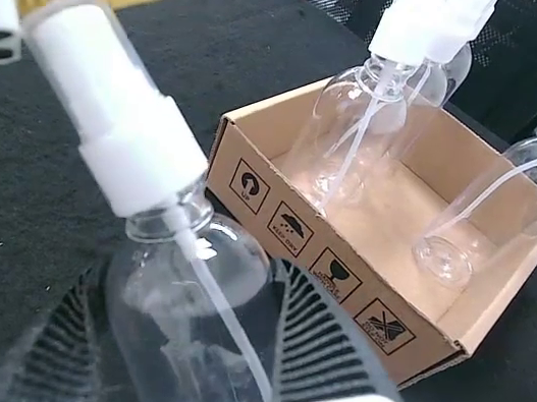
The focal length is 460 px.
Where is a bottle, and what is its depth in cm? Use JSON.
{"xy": [504, 205], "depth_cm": 24.9}
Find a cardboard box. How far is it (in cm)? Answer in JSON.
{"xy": [423, 327], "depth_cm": 19.3}
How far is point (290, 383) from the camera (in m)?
0.09
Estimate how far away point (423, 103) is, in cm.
25.6
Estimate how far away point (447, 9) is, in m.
0.21
